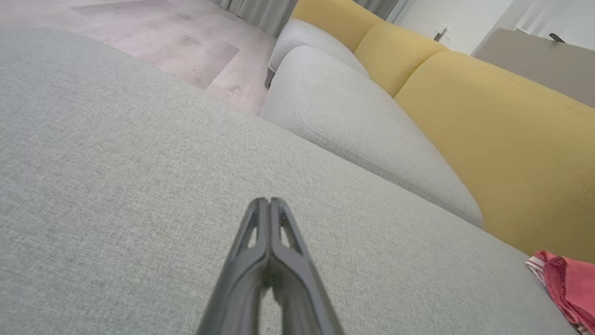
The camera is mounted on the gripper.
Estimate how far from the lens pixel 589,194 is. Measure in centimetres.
That's 69.1 centimetres.
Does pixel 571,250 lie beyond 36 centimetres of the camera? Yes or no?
yes
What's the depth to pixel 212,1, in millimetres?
Depth: 3268 millimetres.
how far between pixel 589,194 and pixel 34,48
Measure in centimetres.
~99.1 centimetres
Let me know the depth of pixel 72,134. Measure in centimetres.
The camera is 21.9 centimetres from pixel 72,134.
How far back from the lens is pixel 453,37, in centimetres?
It's 207.6 centimetres away.
